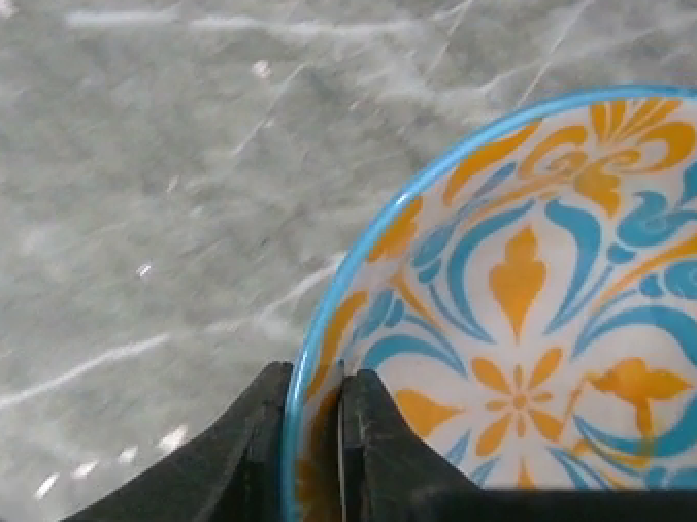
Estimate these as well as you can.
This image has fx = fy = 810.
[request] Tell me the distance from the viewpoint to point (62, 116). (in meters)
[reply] 0.190 meters
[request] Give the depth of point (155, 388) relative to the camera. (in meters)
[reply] 0.187 meters
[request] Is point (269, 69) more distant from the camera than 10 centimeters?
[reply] yes
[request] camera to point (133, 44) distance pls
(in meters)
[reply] 0.191 meters
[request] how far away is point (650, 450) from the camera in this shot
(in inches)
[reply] 6.6 inches
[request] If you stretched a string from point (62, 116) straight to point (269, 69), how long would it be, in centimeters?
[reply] 4.9 centimeters
